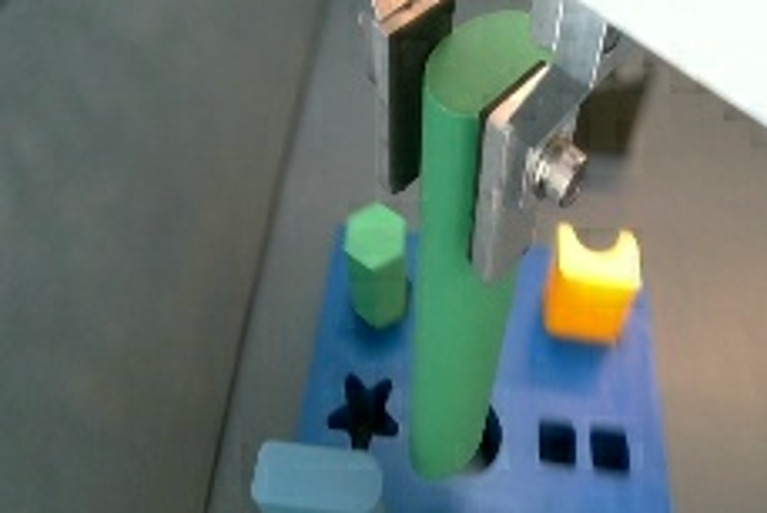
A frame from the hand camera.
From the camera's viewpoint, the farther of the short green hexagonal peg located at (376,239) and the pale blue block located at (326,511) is the short green hexagonal peg.
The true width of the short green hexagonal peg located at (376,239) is 3.4 centimetres.
